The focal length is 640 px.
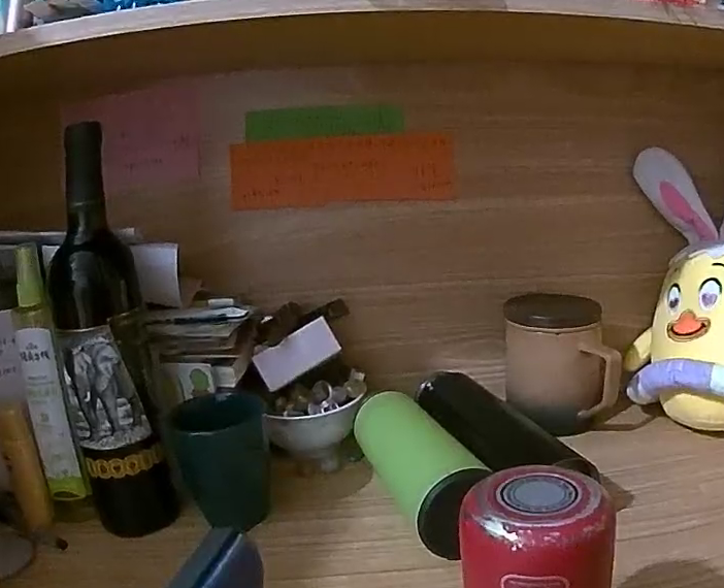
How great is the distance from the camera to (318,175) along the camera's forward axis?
58.1 centimetres

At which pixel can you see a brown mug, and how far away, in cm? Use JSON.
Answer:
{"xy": [556, 363], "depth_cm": 52.4}

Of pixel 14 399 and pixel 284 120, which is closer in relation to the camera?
pixel 14 399

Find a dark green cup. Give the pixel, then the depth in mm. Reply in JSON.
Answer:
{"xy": [221, 461], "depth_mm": 416}

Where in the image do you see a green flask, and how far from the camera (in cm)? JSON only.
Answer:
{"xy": [417, 461], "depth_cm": 40.9}

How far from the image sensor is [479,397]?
50.1 cm

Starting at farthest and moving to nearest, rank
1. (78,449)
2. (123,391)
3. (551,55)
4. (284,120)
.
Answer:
(284,120) > (551,55) > (78,449) > (123,391)

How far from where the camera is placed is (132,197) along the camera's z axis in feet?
1.906

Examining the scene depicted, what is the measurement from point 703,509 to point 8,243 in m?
0.566

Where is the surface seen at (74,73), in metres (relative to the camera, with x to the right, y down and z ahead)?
(-0.235, -0.173, 0.445)

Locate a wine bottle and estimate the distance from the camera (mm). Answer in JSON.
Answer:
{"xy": [98, 327], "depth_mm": 406}

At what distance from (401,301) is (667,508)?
31.0 cm

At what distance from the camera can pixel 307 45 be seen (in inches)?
17.86

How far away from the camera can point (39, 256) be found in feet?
1.432

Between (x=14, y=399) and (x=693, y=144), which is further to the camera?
(x=693, y=144)

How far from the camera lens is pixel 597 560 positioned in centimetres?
20.2

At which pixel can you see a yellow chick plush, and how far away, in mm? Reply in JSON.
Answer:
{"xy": [721, 335], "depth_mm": 468}

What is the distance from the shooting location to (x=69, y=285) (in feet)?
1.324

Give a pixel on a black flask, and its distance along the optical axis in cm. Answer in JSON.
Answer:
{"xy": [500, 425], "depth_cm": 45.1}

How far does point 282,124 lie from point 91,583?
1.346 ft

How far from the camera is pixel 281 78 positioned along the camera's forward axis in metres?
0.561

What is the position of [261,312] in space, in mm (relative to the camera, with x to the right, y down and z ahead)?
(-97, 16, 606)

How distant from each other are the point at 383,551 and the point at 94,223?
298 millimetres
